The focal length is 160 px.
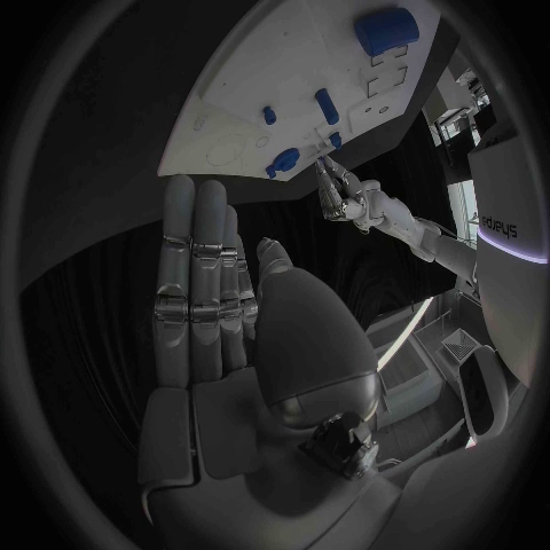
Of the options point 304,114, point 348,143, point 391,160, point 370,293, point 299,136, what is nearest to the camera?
point 304,114

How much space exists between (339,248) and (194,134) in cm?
108.4

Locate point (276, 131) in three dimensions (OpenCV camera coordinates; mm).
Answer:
(8, -169, 190)

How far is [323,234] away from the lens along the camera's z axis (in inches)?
40.45

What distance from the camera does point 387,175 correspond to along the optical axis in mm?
970

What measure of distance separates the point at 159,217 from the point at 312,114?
1.026ft

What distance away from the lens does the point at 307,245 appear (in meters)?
1.027

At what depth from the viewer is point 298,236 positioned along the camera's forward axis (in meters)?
1.011

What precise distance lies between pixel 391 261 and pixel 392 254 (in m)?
0.052

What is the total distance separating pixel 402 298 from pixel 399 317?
1.570m

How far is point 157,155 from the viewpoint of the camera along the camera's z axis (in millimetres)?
133

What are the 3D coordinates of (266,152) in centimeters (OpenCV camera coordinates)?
(-0.9, -17.9, 25.0)

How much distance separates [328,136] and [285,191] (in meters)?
0.338

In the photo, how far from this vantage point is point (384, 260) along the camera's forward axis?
3.768ft

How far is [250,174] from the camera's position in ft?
0.987

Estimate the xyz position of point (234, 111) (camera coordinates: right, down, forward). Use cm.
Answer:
(-3.7, -13.1, 11.9)

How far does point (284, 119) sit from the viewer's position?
0.169 m

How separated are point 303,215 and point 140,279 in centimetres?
96.1

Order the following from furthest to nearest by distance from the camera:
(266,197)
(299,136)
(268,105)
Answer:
1. (266,197)
2. (299,136)
3. (268,105)

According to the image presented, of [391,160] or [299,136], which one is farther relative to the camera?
[391,160]

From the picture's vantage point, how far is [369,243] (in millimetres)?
1100

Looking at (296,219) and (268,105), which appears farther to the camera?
(296,219)
